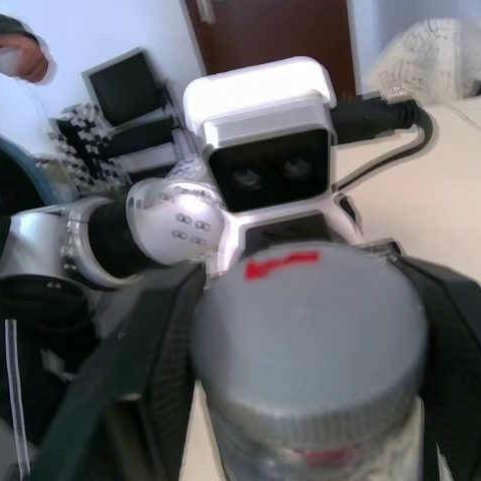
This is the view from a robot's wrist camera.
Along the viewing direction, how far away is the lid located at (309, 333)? Estimated at 7.5 cm.
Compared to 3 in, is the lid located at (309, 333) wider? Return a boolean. False
